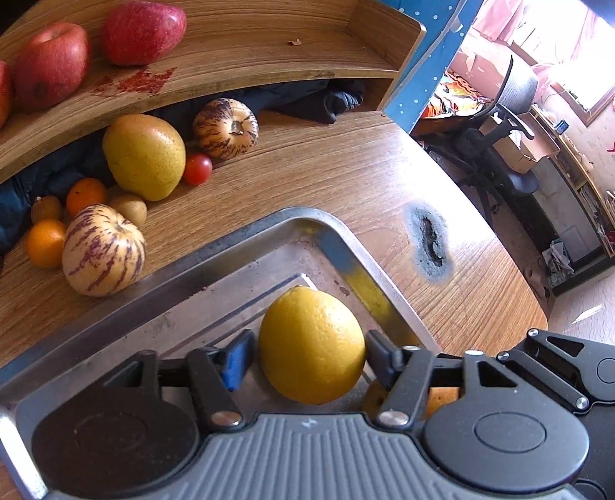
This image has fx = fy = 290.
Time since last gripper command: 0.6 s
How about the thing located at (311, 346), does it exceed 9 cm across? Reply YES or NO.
NO.
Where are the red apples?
The red apples are on the raised wooden shelf at the top left.
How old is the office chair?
The photo can't show how old the chair is.
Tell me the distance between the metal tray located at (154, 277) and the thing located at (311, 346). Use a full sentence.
Taking depth into account, the metal tray located at (154, 277) and the thing located at (311, 346) are 10.2 cm apart.
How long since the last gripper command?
It has been 0.6 s since the last gripper command.
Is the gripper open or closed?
Closed around a round fruit
